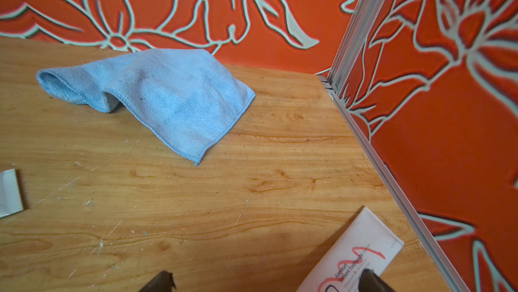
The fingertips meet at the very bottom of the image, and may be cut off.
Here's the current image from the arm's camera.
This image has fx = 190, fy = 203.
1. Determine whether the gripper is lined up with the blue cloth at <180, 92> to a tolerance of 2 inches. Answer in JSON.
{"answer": false}
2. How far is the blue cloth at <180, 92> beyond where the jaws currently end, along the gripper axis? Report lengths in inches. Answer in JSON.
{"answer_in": 8.3}
